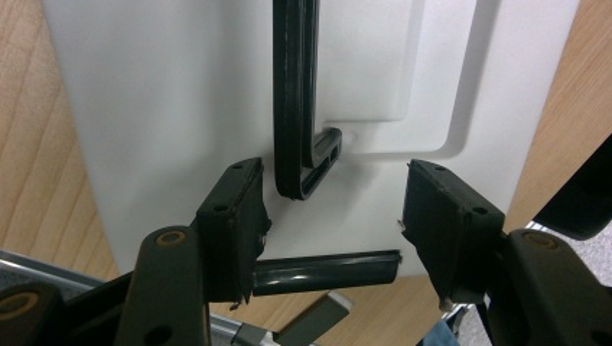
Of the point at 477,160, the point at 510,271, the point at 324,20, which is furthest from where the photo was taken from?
the point at 477,160

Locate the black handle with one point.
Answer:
[296,101]

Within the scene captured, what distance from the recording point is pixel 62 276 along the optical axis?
14.6 cm

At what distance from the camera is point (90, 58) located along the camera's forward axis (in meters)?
0.12

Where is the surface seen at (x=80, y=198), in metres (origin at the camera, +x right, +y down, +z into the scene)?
(-0.098, 0.011, 0.134)

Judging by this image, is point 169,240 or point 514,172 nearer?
point 169,240

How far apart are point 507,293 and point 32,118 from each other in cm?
16.5

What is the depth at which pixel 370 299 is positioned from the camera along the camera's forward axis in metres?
0.19

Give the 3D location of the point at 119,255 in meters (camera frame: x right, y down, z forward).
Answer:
(-0.088, 0.039, 0.146)

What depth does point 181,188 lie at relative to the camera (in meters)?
0.14

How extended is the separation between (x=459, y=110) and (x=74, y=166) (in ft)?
0.56

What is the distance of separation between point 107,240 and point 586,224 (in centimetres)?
51.1

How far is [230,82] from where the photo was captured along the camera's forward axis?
12.7 centimetres

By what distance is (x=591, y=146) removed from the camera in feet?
0.56

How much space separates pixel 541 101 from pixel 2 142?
0.22 meters

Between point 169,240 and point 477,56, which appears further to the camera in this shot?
point 477,56

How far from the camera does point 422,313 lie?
19.9 cm

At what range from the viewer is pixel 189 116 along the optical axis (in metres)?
0.13
